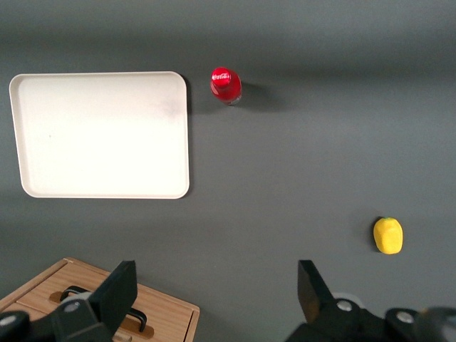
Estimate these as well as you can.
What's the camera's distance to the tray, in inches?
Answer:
About 23.1 inches.
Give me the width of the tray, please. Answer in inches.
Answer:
About 10.6 inches.
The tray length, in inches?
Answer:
About 14.9 inches.
